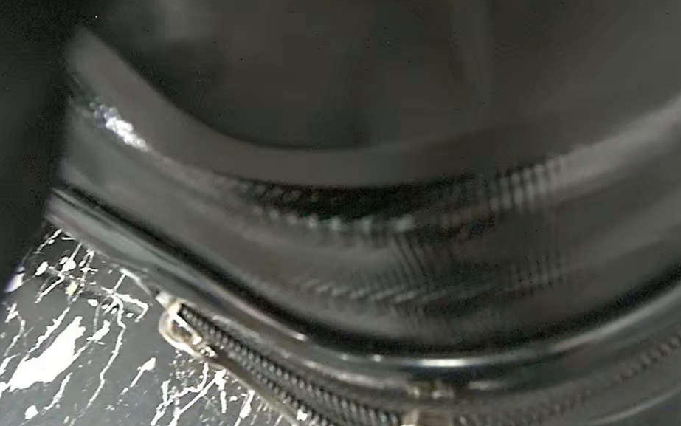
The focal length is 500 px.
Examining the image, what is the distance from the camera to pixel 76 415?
0.856ft

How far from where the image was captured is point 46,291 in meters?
0.320

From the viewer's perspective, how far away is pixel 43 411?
270mm

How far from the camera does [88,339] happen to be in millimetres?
286

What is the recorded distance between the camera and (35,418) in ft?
0.885

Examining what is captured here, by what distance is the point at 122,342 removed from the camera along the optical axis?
0.275 m
